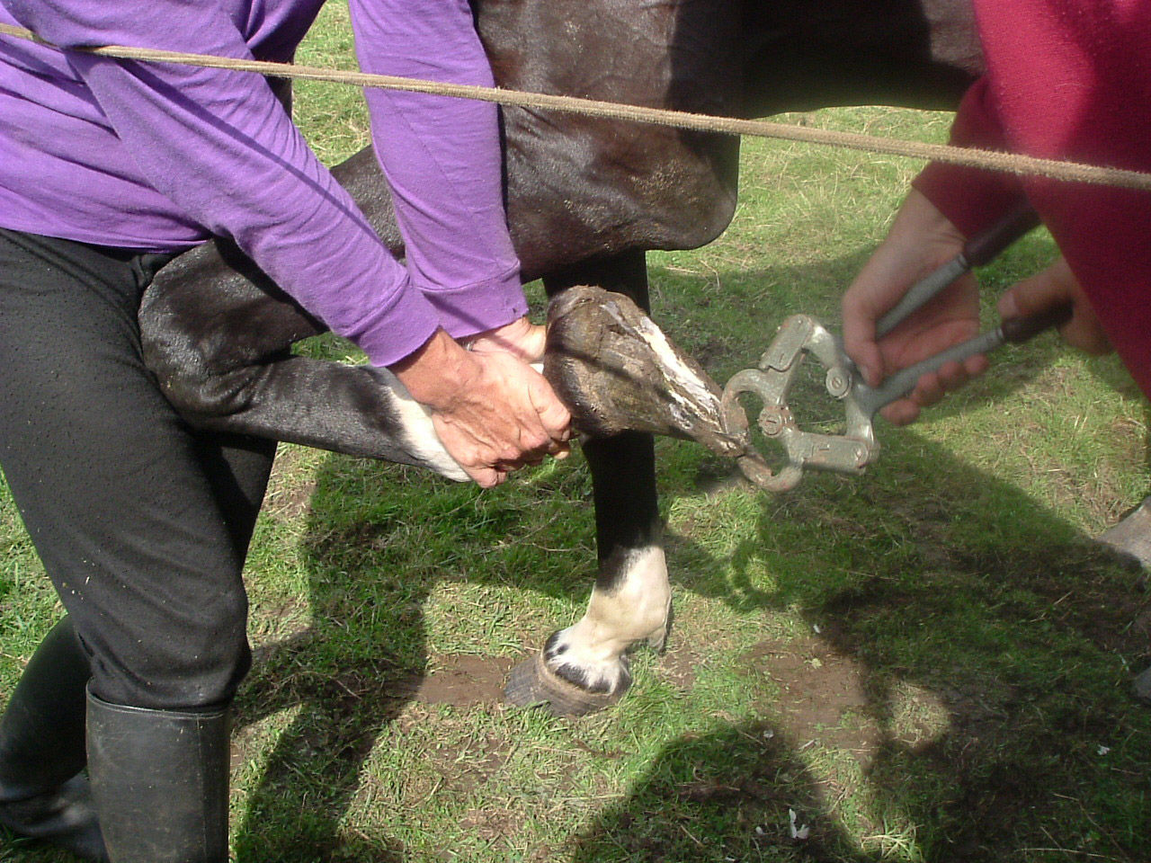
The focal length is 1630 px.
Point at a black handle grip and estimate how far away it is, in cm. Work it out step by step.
Pixel: (999, 236)
Edge pixels: (966, 260), (1035, 212)
Span in the image = sqrt((1035 - 966)**2 + (260 - 212)**2) = 84 px
Actual span ~ 7.0 cm
Depth = focal length * actual span / span in the image = 1630 * 7.0 / 84 = 135.8 cm
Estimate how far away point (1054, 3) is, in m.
1.093
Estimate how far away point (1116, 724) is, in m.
1.708
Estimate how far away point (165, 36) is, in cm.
116.8
